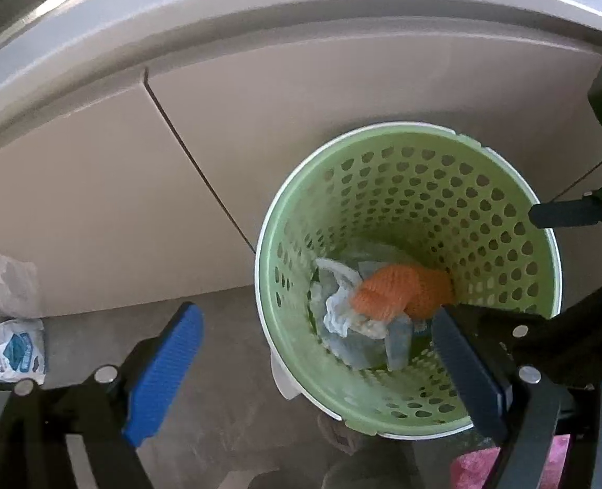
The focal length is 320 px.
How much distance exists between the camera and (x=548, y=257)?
0.227m

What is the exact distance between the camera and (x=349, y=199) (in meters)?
0.356

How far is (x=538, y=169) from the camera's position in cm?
39.6

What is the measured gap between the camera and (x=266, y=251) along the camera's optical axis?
240 mm

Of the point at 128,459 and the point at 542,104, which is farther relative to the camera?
the point at 542,104

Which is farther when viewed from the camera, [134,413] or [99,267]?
[99,267]

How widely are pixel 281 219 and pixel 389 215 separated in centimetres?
21.7

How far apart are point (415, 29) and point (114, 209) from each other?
1.150 feet

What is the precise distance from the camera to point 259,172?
1.082 feet

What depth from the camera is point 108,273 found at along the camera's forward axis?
547mm

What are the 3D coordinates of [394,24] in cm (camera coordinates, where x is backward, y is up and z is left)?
(-17.6, 14.9, -6.3)

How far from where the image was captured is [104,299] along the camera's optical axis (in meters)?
0.773

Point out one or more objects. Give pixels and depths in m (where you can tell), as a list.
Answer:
- crumpled white bag (11,278)
- light green perforated waste basket (496,221): 0.293 m

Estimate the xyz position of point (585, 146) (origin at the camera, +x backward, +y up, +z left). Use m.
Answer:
(-0.289, 0.125, -0.377)

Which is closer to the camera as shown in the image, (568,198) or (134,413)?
(134,413)

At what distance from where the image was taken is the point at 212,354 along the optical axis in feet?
2.916

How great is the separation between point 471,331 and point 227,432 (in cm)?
96.2

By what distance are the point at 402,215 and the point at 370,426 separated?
0.934 feet
